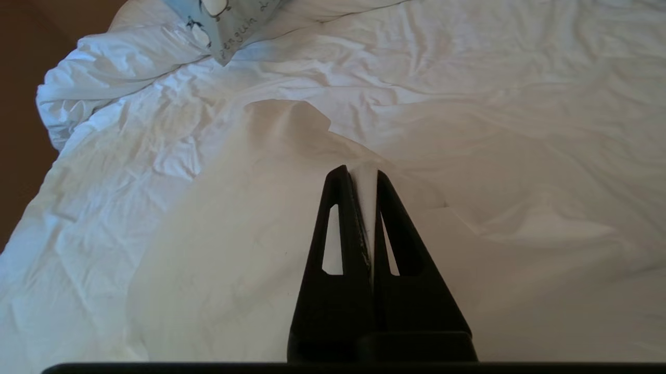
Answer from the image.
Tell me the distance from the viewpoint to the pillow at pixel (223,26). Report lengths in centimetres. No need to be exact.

86 cm

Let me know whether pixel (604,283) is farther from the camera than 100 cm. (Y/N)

N

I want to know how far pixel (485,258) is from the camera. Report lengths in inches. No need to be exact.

17 in

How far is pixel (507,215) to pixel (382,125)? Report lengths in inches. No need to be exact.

12 in

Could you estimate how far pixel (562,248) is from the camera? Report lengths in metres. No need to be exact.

0.44 m

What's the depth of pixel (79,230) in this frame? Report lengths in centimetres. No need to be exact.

73 cm

